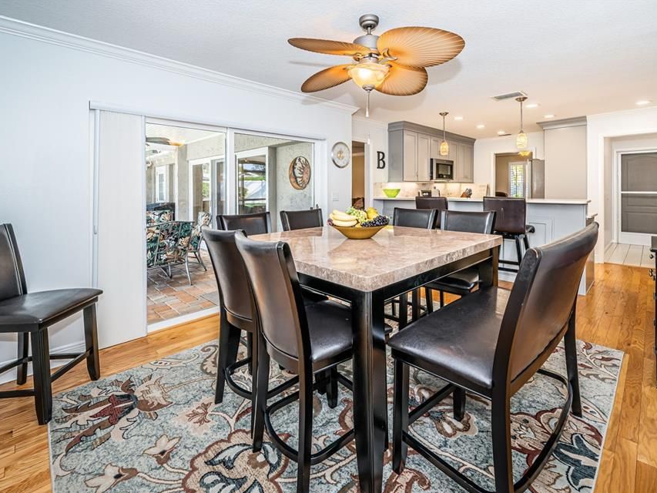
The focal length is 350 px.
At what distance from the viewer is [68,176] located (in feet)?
8.74

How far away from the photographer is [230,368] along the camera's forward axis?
1937 millimetres

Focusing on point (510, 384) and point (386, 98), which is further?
point (386, 98)

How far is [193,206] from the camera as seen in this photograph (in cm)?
357

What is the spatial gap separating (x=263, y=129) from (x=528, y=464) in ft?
11.7

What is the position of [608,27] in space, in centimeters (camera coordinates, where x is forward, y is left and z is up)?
(239, -201, 157)

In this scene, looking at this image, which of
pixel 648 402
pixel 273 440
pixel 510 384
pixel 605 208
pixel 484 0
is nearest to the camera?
pixel 510 384

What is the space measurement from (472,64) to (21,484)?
3.98 metres

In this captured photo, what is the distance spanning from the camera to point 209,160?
358cm

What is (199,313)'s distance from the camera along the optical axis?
3501 millimetres

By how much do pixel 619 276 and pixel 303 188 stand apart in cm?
432

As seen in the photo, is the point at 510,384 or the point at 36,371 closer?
the point at 510,384

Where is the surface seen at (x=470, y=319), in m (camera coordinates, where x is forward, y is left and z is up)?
(1.35, -0.56, -0.29)

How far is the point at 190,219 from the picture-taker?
11.8 ft

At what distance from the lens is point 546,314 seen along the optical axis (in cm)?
106

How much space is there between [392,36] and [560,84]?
3046 millimetres

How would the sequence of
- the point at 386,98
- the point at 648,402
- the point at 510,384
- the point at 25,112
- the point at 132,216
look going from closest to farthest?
the point at 510,384
the point at 648,402
the point at 25,112
the point at 132,216
the point at 386,98

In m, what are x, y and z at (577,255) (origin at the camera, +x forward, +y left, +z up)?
(1.00, -0.74, -0.03)

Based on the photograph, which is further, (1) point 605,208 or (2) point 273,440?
(1) point 605,208

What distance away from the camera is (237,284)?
1668 millimetres

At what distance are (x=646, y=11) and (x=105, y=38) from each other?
3739 millimetres

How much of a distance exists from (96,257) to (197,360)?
116 cm

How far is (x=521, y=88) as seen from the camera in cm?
382
